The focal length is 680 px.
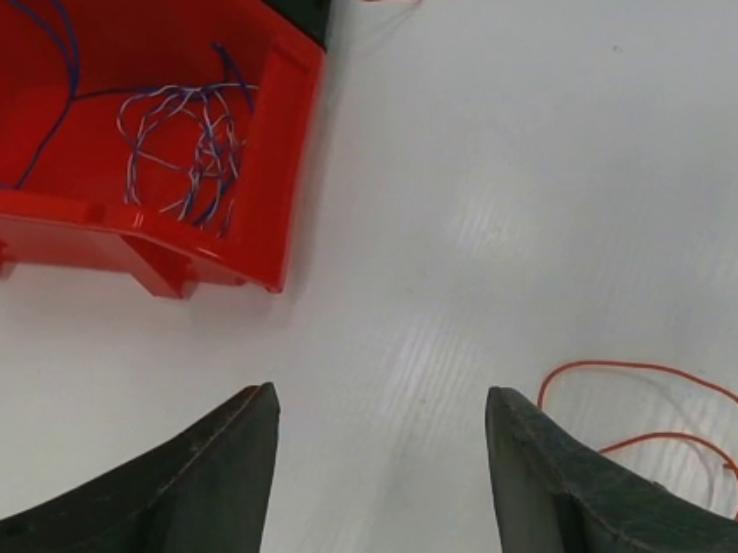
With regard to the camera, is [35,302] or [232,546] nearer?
[232,546]

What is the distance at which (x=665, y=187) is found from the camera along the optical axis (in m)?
0.314

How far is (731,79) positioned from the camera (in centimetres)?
33.3

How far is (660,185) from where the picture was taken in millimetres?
314

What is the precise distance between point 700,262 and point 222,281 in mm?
214

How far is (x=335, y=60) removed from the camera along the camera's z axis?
35.8 cm

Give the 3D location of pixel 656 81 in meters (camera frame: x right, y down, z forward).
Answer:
(0.143, -0.097, 0.336)

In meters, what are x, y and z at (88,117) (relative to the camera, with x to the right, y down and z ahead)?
(-0.140, -0.079, 0.354)

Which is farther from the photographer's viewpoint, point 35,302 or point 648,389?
point 35,302

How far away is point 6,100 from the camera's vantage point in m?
0.354

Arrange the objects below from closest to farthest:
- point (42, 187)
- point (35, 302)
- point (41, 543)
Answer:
point (41, 543)
point (35, 302)
point (42, 187)

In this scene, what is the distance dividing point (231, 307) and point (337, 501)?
0.323 feet

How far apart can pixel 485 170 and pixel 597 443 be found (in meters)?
0.136

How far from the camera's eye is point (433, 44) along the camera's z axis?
14.03 inches

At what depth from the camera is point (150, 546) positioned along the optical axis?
0.080m

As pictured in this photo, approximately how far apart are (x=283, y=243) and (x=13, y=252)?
125 millimetres

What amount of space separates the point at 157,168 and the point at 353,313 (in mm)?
121

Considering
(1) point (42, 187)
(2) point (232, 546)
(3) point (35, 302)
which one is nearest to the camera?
(2) point (232, 546)

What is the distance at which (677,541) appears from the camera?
63 mm

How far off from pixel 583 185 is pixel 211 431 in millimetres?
250

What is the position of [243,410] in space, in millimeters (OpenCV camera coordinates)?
(-23, 25, 126)

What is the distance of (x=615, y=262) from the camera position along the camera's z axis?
302 mm

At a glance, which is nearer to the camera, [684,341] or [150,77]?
[684,341]
